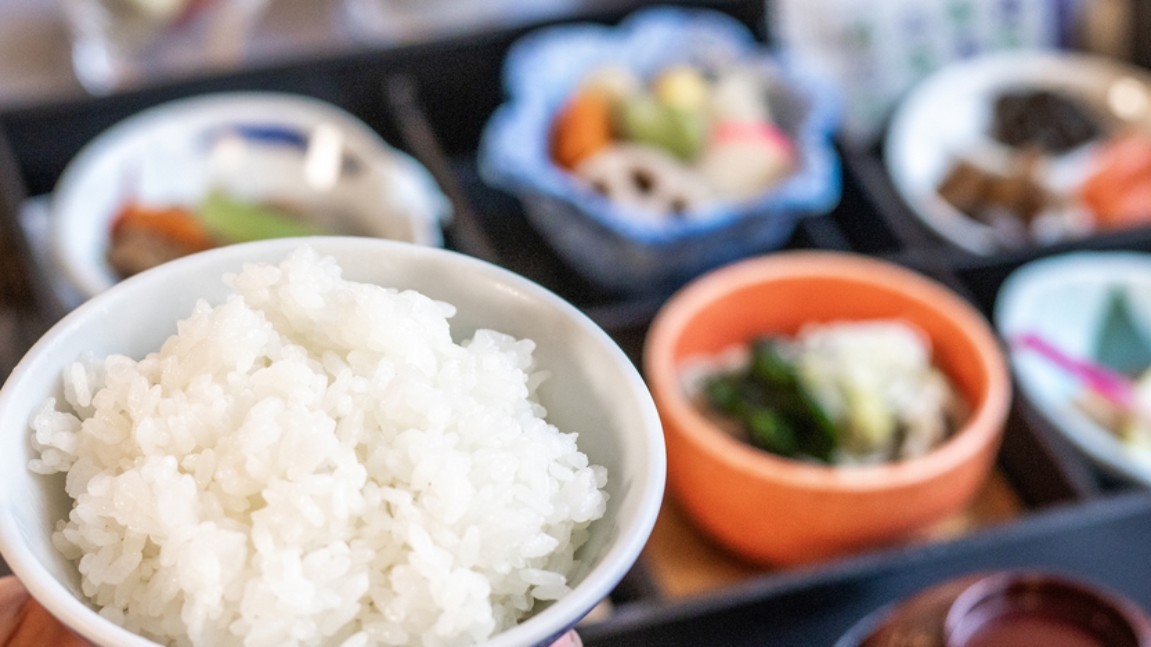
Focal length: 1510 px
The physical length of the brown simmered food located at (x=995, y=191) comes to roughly 1.5 inches.
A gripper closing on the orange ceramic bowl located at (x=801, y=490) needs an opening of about 3.9 inches.
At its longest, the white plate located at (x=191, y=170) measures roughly 4.5 inches.
